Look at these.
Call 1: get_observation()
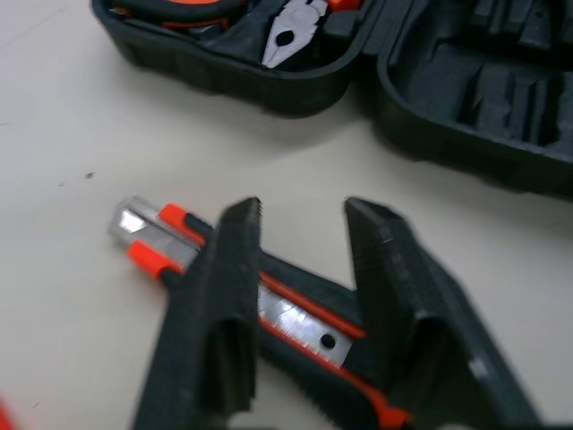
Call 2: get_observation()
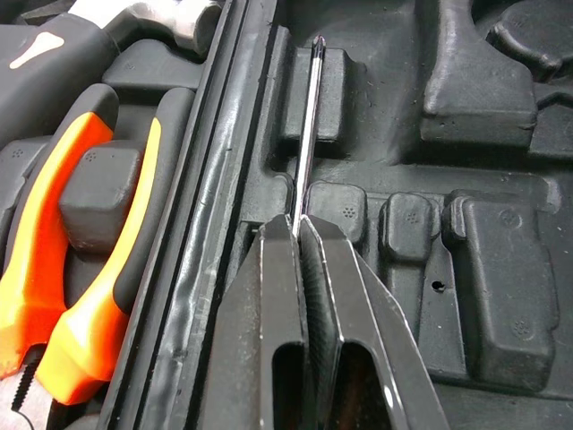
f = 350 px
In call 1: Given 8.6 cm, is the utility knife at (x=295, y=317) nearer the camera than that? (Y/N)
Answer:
N
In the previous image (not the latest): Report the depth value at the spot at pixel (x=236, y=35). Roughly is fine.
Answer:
I'd say 19 cm.
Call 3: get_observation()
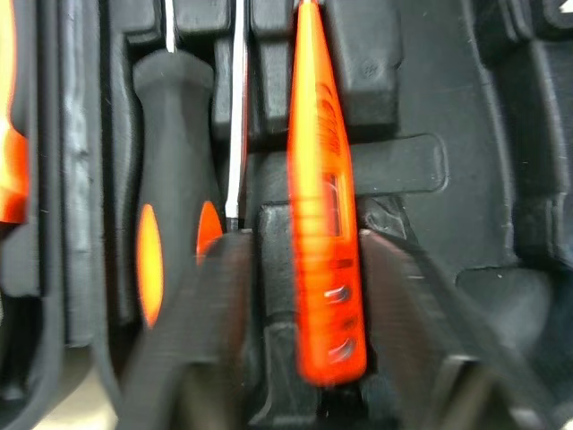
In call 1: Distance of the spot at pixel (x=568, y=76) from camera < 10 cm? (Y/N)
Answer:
N
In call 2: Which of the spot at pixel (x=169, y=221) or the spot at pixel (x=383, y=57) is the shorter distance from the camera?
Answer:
Should be the spot at pixel (x=169, y=221).
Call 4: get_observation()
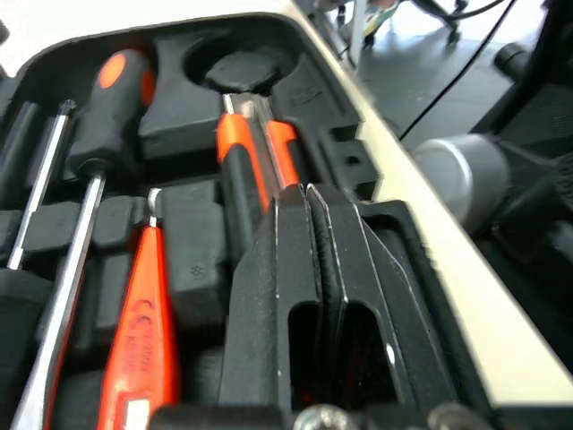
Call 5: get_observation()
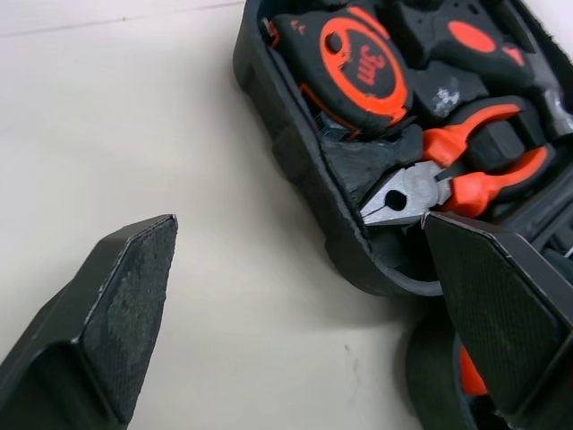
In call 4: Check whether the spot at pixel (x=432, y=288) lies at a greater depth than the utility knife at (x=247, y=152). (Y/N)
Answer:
N
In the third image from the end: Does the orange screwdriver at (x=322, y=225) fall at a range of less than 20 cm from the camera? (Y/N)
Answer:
Y
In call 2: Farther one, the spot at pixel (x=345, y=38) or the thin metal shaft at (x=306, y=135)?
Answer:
The spot at pixel (x=345, y=38) is more distant.
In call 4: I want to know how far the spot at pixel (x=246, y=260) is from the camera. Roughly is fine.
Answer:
I'd estimate 6 cm.
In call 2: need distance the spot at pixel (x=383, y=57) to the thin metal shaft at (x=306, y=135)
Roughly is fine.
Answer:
6 cm
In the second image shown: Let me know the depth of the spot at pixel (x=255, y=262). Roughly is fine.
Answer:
Its depth is about 7 cm.
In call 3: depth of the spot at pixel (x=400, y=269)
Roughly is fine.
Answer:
It's about 7 cm away.
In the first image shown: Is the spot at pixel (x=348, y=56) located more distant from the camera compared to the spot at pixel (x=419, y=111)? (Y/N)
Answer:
Y
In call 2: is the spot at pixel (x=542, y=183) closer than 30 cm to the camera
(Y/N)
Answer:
Y
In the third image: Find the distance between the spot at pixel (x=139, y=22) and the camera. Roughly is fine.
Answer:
Around 11 cm.
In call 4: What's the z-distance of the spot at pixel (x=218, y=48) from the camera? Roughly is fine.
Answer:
Close to 18 cm.
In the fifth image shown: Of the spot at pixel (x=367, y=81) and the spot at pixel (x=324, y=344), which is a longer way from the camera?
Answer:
The spot at pixel (x=367, y=81) is further.
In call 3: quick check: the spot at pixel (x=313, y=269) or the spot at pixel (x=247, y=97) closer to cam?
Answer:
That would be the spot at pixel (x=313, y=269).
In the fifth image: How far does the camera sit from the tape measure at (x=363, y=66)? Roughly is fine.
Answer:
It's roughly 16 cm from the lens.
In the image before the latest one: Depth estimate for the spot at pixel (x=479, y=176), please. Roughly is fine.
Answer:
29 cm from the camera.
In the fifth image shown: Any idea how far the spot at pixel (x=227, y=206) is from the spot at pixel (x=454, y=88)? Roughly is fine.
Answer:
Roughly 15 cm in a straight line.
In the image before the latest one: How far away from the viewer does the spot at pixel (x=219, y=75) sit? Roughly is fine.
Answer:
Maybe 17 cm.
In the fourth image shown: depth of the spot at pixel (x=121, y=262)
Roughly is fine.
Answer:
That's 11 cm.
